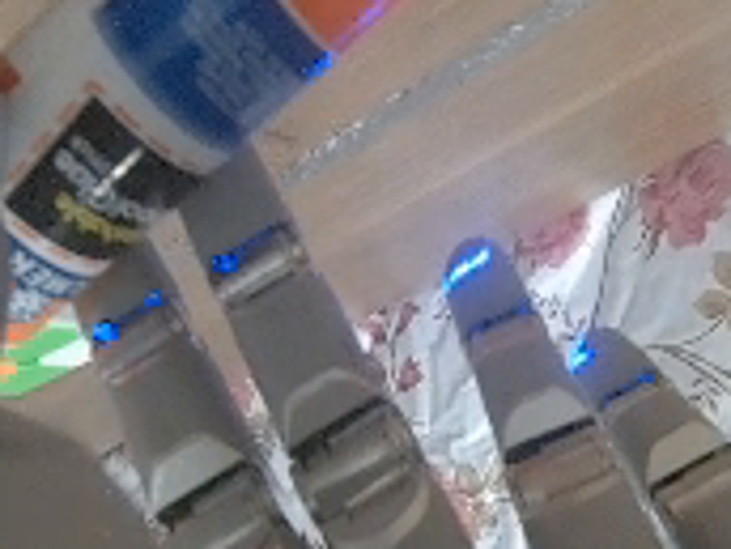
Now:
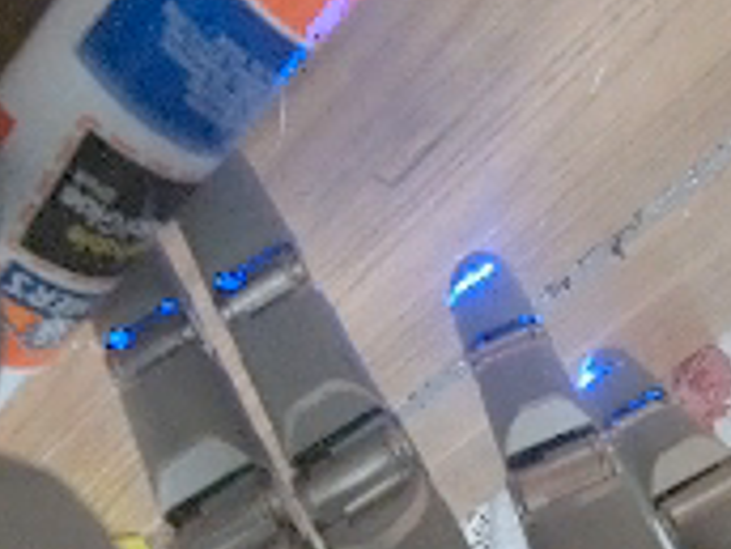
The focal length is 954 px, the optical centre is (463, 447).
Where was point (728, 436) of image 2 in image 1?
[719, 239]
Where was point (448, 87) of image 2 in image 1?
out of view
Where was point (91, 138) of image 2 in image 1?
moved
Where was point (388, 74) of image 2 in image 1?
out of view
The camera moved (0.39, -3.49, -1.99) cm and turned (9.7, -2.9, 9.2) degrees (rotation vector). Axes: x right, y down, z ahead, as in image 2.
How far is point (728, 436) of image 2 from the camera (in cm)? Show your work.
Match in image 1: (719, 239)
Lens distortion: small, but non-square pixels can throw off triangulation
Estimated depth ≈ 57.1 cm
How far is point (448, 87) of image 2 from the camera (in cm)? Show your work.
Match in image 1: out of view, so can't triangulate
Estimated depth ≈ 20.0 cm
